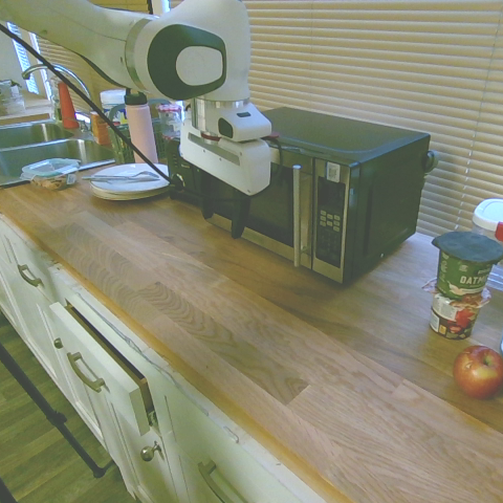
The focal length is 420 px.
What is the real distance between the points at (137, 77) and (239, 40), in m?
0.141
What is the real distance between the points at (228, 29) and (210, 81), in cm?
7.5
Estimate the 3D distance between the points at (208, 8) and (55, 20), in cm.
17.3
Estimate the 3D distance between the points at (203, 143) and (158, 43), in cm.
20.0
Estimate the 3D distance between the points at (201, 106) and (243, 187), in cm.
12.4
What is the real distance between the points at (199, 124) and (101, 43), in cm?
15.1
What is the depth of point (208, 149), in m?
0.650
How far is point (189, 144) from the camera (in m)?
0.687
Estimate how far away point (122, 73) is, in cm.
52.3
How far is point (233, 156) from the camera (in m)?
0.610
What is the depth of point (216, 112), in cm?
57.3
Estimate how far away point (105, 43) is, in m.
0.517
